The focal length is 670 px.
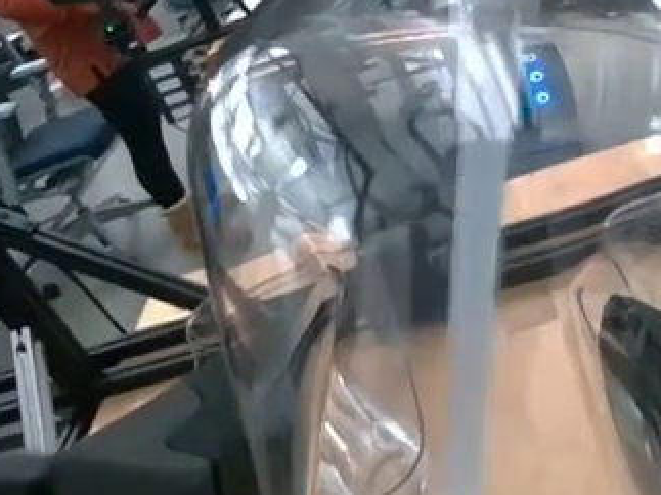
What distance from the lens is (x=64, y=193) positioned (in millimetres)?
3460

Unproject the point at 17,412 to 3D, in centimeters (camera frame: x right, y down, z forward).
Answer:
(-34.2, 18.1, 76.4)

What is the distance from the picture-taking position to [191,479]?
0.057m

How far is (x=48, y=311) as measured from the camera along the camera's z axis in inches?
27.56

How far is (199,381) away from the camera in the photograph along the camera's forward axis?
77mm

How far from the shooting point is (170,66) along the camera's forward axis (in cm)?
238.1

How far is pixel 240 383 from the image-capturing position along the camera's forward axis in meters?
0.076

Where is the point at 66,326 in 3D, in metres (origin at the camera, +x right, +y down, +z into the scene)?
(-0.274, 0.082, 0.722)

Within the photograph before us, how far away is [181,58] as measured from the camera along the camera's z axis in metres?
2.373

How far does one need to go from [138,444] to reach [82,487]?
2.3 cm

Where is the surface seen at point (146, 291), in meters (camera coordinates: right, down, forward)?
(-0.177, 0.042, 0.664)

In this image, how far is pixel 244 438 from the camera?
0.068 metres

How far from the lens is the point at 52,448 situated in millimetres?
679
